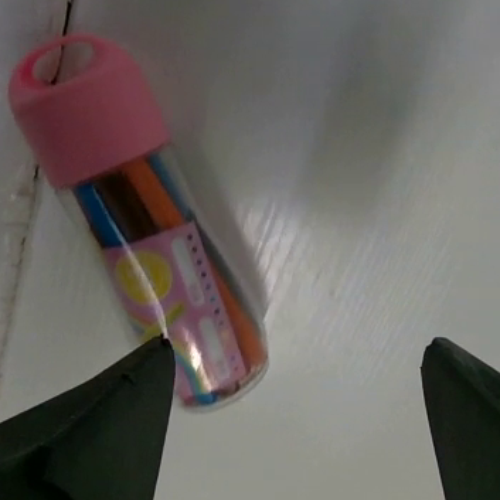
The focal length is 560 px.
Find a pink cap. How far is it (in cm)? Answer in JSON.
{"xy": [94, 122], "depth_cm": 16.2}
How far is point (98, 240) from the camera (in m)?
0.18
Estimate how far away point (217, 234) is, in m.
0.22
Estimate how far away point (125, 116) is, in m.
0.17
